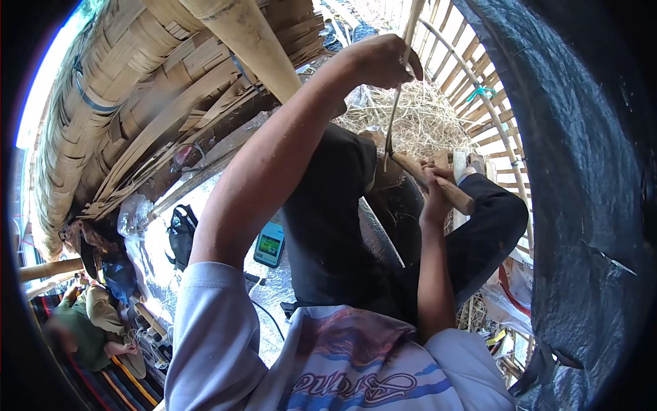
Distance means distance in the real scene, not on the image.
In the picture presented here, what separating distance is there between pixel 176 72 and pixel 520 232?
89.4 cm

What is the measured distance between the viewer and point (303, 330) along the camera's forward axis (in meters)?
0.28

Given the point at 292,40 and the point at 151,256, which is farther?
the point at 151,256

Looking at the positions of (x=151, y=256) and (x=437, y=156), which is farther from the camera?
(x=437, y=156)

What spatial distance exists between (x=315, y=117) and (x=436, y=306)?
0.38 metres

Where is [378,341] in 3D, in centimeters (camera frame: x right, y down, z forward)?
(6.9, 22.5, 28.1)

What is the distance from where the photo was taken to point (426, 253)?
373mm

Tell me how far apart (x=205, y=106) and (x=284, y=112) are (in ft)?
1.43

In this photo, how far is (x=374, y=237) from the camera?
0.55 m

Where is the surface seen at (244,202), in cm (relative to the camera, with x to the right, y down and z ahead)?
(-8.2, 0.0, 17.6)

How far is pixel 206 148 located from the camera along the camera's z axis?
0.60m

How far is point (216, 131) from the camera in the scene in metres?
0.60

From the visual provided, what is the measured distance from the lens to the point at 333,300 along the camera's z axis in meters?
0.37

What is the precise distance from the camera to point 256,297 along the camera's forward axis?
568 mm

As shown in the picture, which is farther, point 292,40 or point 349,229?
point 292,40

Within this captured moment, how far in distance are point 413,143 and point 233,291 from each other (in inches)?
41.89

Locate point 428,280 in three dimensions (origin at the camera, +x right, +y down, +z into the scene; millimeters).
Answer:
(178, 152, 360)

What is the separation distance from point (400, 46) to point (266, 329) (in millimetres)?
791

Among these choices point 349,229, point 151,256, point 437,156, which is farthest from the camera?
point 437,156

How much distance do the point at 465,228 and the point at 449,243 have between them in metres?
0.06

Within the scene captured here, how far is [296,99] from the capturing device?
170 millimetres

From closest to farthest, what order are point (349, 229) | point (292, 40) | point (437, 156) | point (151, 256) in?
1. point (349, 229)
2. point (292, 40)
3. point (151, 256)
4. point (437, 156)

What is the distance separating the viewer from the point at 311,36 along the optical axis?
40.3cm
